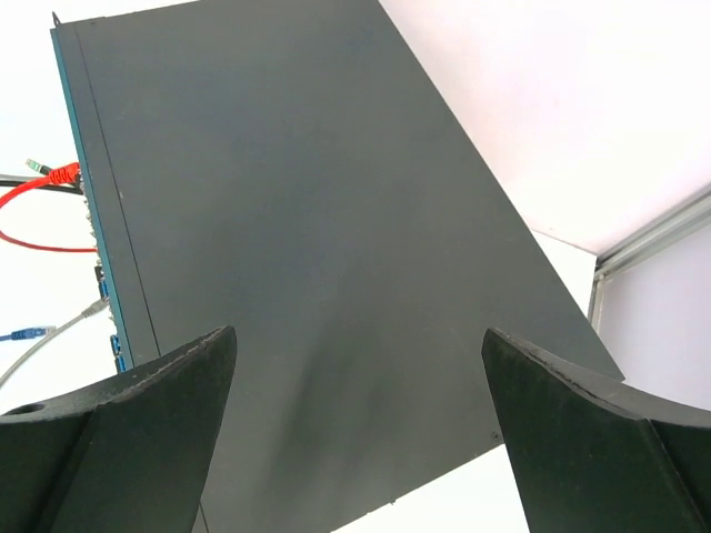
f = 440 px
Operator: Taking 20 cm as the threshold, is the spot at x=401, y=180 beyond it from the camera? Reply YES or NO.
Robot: YES
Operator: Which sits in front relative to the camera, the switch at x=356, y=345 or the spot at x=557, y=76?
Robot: the switch at x=356, y=345
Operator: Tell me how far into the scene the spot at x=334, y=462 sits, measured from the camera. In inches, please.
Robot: 9.8 in
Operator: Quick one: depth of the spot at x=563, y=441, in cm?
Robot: 9.0 cm
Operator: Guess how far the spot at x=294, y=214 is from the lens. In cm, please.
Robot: 31.1 cm
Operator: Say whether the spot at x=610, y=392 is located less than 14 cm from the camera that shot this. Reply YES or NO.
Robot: YES
